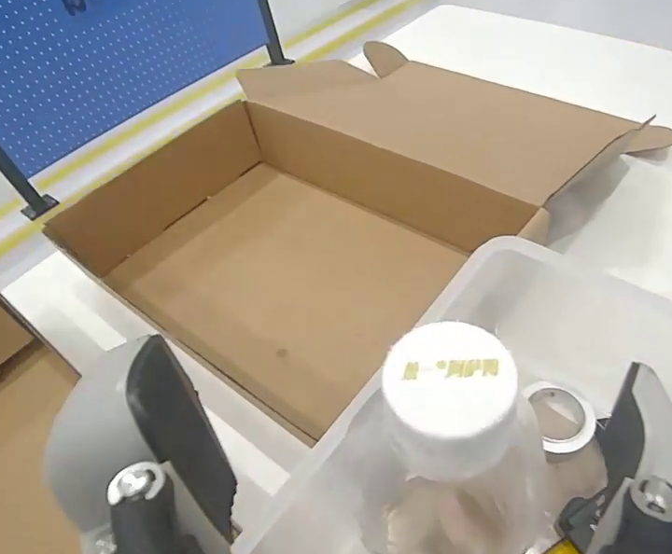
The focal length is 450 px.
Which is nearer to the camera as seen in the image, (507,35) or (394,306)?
(394,306)

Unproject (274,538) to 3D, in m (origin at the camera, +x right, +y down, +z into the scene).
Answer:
(-0.025, 0.101, 0.164)

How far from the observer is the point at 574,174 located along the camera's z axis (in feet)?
0.98

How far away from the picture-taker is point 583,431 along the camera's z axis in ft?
0.77

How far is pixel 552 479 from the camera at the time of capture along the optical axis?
232mm

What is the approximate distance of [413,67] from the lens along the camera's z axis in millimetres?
600

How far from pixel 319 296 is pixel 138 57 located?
91.00 inches

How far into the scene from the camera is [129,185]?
0.43 m

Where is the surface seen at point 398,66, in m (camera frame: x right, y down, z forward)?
(0.081, -0.271, 0.607)

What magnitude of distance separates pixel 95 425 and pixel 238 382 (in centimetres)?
22.9

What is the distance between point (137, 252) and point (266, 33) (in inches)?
100.52

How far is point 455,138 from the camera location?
0.38 m

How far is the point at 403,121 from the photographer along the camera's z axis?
1.397 feet

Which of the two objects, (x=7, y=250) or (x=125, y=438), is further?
(x=7, y=250)

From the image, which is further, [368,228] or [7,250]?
[7,250]

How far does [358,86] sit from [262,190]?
0.568 ft

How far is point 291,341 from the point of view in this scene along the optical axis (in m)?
0.34
